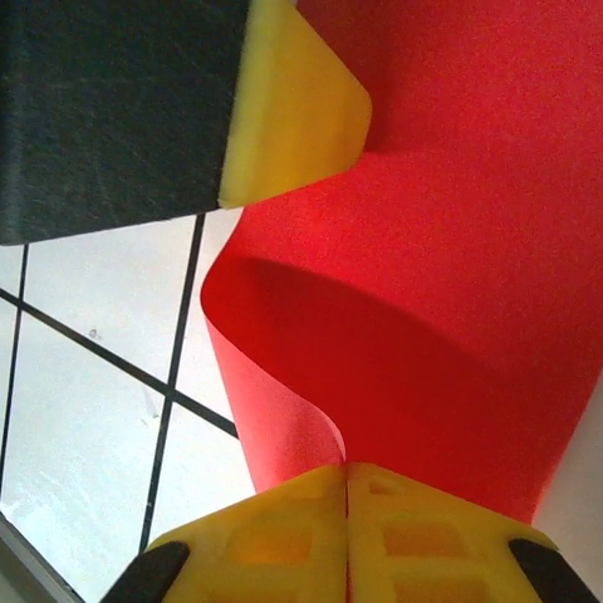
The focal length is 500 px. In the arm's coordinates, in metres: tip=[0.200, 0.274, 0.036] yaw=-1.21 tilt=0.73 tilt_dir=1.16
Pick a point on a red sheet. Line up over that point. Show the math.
Red sheet: at (434, 295)
Spot straight below the gripper: (405, 456)
Error right in the image ≈ 0.008 m
Error up in the image ≈ 0.036 m
Image right, in the arm's axes = (cos(yaw), sin(yaw)) = (cos(-1.21), sin(-1.21)) = (0.353, -0.936)
Image up, in the arm's axes = (-sin(yaw), cos(yaw)) = (0.936, 0.353)
Move = error right × image right + error up × image up = 0.008 × (0.353, -0.936) + 0.036 × (0.936, 0.353) = (0.037, 0.005) m
Target = tip + move = (0.200, 0.274) + (0.037, 0.005) = (0.237, 0.279) m
Length of the move = √(0.037² + 0.005²) = 0.037 m
Lined up already (within 0.02 m)? 0.037 ≥ 0.02, so no
